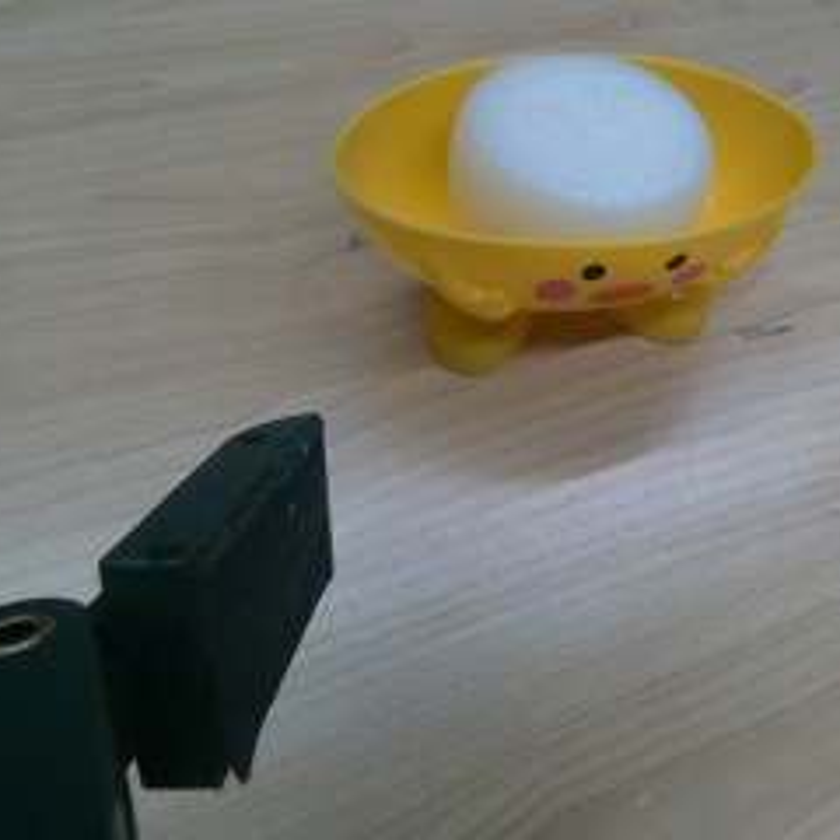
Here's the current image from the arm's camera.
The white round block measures 63 millimeters across.
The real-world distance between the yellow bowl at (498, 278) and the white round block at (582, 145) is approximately 37 millimeters.
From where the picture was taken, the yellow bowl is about 177 millimeters away.
